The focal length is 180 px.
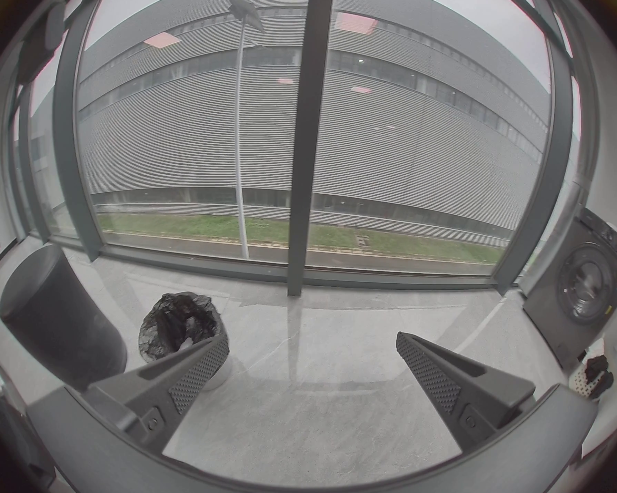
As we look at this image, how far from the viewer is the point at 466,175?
2.026 feet

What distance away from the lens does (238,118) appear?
558 millimetres

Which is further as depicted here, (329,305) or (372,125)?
(329,305)

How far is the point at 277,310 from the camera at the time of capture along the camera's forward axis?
0.727m

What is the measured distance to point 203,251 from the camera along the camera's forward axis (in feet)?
2.891

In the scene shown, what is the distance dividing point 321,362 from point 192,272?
769 millimetres

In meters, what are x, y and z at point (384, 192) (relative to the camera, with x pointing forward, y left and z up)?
(0.704, -0.321, 0.227)

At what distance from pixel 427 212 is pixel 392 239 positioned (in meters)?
0.213

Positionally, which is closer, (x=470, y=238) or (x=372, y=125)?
(x=372, y=125)

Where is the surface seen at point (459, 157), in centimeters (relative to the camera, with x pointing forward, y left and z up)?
(57.1, -64.5, 38.0)

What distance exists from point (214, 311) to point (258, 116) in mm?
664

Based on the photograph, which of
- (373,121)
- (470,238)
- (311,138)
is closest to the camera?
(311,138)

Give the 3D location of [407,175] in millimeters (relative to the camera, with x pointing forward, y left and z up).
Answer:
(656, -412, 295)

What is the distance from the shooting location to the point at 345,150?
24.34 inches

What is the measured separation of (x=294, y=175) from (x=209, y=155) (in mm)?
417

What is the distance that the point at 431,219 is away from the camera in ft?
2.468

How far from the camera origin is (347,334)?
65.5cm

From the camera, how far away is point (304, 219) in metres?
0.589

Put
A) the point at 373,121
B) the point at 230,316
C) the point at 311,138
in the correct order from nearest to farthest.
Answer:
the point at 311,138
the point at 373,121
the point at 230,316

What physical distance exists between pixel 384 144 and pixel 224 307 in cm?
93.1

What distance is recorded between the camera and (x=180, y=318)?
0.433 metres

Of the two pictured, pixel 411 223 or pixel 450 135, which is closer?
pixel 450 135

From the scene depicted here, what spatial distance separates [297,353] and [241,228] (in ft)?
1.908
